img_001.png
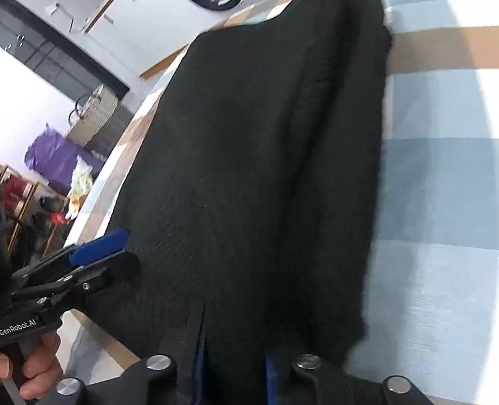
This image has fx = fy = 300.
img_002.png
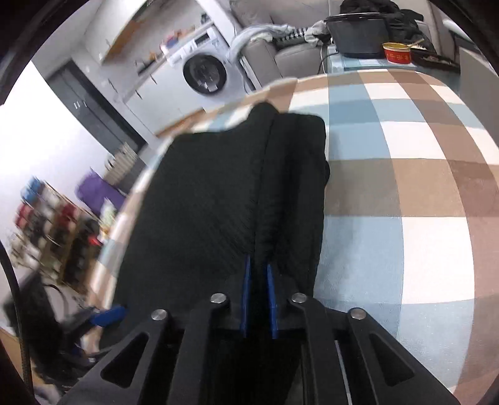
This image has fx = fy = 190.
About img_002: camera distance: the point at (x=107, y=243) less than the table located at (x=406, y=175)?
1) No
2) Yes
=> 1
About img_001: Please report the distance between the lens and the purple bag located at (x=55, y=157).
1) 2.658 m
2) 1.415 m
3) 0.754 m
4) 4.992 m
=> 2
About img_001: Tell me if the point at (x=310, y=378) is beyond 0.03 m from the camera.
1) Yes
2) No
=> 1
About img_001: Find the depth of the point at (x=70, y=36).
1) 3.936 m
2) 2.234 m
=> 2
